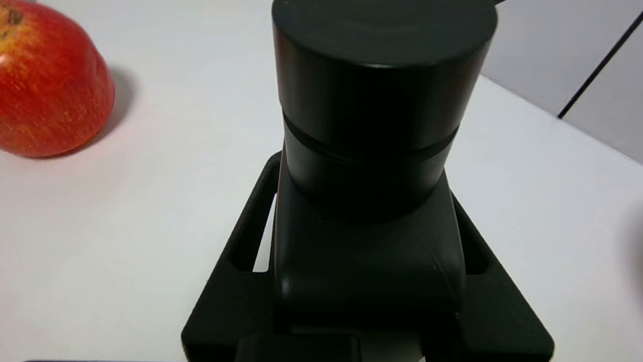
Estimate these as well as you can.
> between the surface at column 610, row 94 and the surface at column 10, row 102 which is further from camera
the surface at column 610, row 94
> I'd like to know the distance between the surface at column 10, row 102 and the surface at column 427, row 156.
0.199 metres
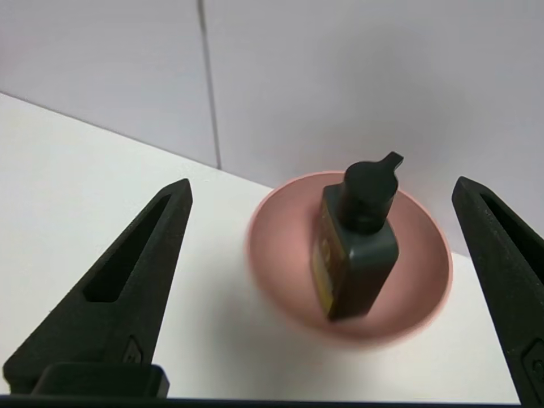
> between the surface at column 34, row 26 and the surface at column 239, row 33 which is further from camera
the surface at column 34, row 26
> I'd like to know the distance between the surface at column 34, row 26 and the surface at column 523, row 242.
0.469 metres
